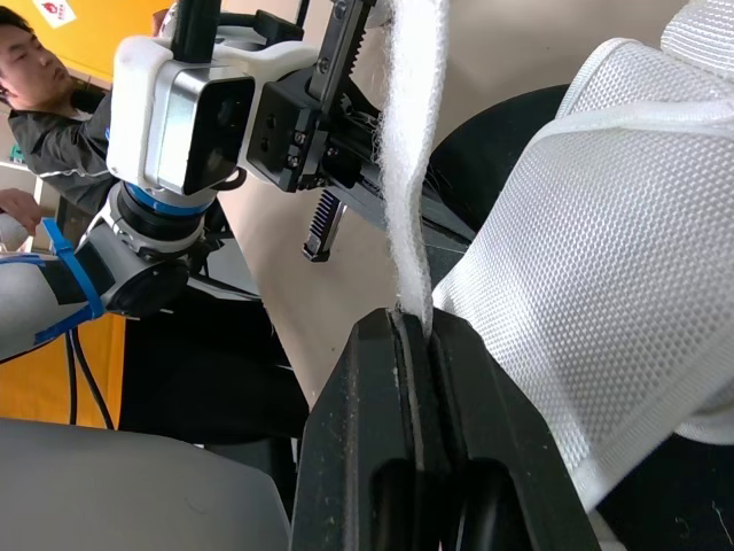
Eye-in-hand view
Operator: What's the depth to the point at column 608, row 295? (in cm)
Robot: Estimated at 10.0 cm.
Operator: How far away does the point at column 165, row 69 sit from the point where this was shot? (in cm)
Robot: Depth: 14.5 cm.
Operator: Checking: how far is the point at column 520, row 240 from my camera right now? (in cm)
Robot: I'd estimate 12.5 cm.
